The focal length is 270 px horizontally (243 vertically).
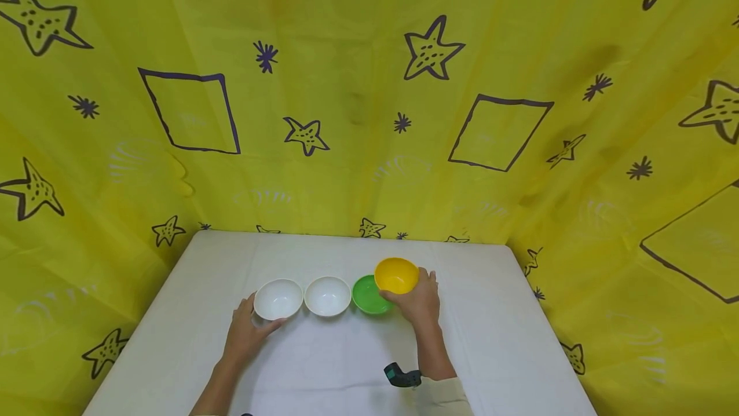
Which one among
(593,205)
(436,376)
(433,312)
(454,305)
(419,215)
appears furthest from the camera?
(419,215)

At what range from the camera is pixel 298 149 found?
24.28 inches

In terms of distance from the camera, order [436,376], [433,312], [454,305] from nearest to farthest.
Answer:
[436,376] → [433,312] → [454,305]

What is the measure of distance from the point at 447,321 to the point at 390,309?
14.4cm

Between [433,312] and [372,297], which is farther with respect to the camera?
[372,297]

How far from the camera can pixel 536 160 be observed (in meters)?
0.638

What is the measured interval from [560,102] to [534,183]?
239mm

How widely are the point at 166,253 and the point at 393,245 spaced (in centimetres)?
63.9

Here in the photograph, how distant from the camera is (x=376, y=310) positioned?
27.57 inches

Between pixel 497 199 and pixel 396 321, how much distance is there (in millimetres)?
437

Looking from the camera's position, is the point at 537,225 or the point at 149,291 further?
the point at 537,225

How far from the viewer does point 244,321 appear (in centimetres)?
56.5

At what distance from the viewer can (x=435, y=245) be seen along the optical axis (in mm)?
869

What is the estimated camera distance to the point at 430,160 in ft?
2.090

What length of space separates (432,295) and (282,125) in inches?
19.56

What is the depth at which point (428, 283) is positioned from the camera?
58.2cm

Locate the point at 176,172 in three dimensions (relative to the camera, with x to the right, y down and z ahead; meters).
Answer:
(-0.468, -0.097, 0.655)

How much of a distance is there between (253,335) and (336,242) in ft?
1.248

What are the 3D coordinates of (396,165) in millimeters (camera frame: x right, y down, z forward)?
(65, -114, 655)

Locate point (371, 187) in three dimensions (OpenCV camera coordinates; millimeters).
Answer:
(5, -59, 711)

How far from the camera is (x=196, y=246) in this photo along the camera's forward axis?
0.785m

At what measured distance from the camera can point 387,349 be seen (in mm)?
629
